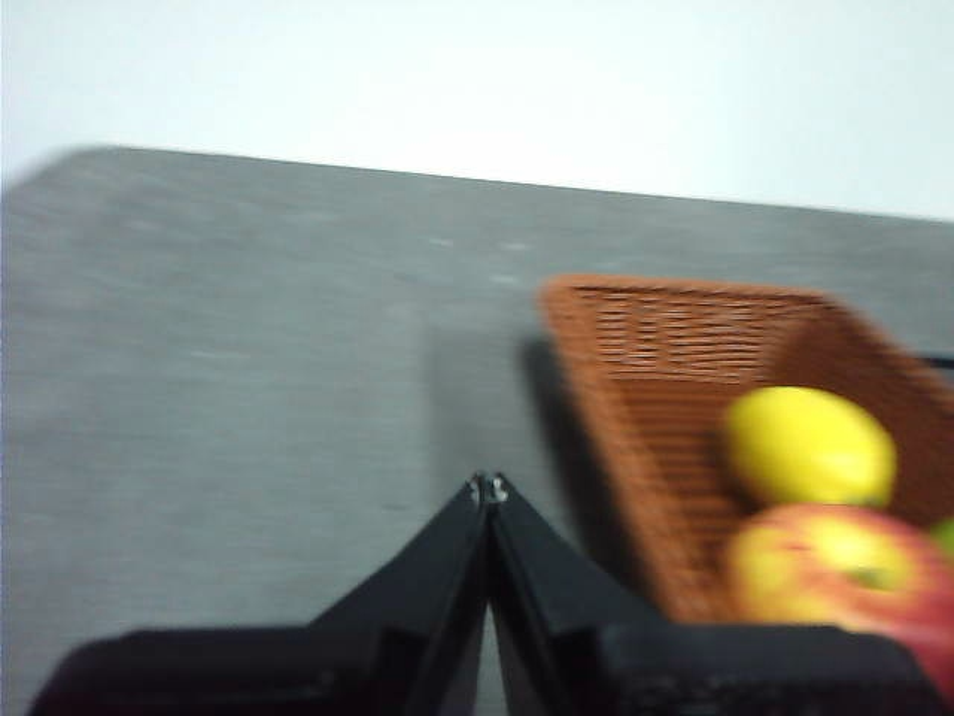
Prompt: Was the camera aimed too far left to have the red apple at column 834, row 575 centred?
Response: Yes.

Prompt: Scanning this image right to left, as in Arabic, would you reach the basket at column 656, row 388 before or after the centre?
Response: Before.

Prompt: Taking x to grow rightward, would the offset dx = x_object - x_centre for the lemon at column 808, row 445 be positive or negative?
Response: Positive.

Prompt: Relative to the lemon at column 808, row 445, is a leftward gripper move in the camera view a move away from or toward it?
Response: Away from.

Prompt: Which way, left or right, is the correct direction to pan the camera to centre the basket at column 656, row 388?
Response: Right.

